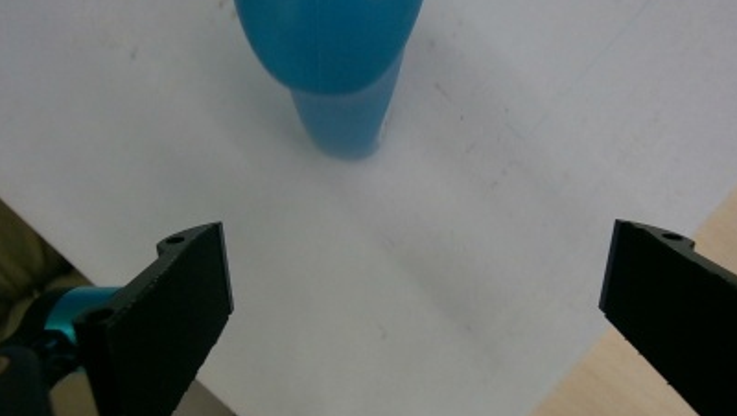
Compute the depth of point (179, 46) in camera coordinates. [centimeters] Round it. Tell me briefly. Maybe 25 cm.
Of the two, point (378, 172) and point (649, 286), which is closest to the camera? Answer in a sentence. It looks like point (649, 286) is nearer.
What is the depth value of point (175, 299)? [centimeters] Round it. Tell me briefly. Approximately 8 cm.
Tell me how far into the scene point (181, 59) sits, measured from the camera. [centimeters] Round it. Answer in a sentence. Point (181, 59) sits about 25 cm away.
